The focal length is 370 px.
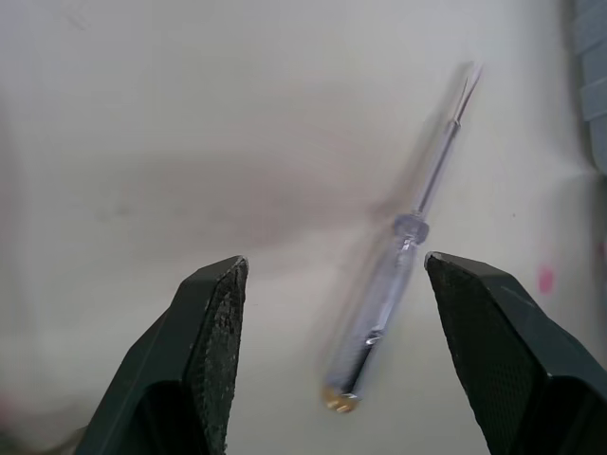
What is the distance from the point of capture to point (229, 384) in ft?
0.263

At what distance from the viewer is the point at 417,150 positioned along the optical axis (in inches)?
5.27

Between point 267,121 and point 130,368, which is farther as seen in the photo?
point 267,121

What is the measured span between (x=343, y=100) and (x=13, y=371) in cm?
14.0

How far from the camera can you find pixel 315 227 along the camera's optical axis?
131 mm

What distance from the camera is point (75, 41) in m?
0.116

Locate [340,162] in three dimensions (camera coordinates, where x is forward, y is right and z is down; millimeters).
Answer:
(131, 12, -23)

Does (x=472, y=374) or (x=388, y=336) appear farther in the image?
(x=388, y=336)

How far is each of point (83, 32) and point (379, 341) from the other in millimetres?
142

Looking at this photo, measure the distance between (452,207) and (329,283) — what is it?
0.175ft

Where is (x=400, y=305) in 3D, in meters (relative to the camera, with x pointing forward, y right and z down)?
(0.136, 0.034, 0.028)

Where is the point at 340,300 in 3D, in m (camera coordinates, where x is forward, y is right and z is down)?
(0.133, 0.012, 0.025)

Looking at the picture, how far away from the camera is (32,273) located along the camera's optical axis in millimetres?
117

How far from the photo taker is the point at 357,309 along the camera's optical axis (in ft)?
0.439

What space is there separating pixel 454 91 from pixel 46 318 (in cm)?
15.9

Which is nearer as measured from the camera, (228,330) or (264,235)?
(228,330)

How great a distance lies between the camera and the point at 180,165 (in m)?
0.122

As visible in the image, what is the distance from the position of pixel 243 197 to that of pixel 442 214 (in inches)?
2.83

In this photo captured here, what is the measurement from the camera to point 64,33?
0.115m

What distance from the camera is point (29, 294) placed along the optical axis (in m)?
0.117

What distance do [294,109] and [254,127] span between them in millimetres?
15
